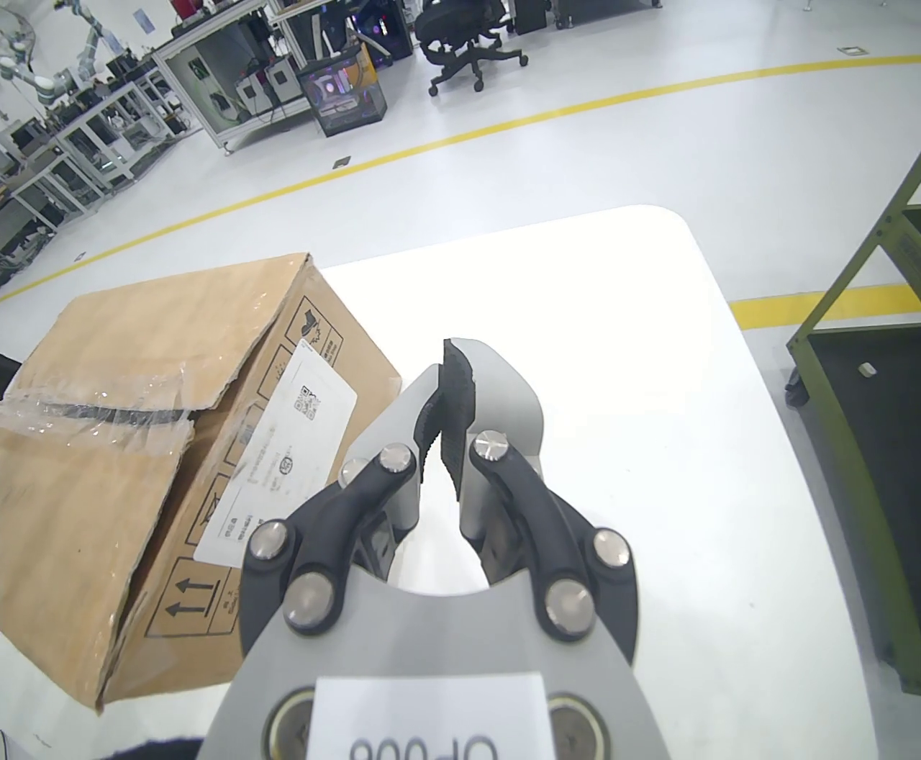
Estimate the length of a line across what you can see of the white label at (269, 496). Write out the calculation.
Real size ≈ 13.1 cm
Edges: (235, 567), (333, 369)
Apparent size = √((333 - 235)² + (567 - 369)²) = 221 px
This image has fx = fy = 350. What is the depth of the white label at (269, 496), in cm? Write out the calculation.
Depth = focal length · real size / apparent size = 350 · 13.1 / 221 = 20.7 cm
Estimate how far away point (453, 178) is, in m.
1.701
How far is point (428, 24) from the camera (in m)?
2.019
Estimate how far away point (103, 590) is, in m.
0.138
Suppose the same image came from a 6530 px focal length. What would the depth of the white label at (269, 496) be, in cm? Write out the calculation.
Depth = focal length · real size / apparent size = 6530 · 13.1 / 221 = 387.1 cm
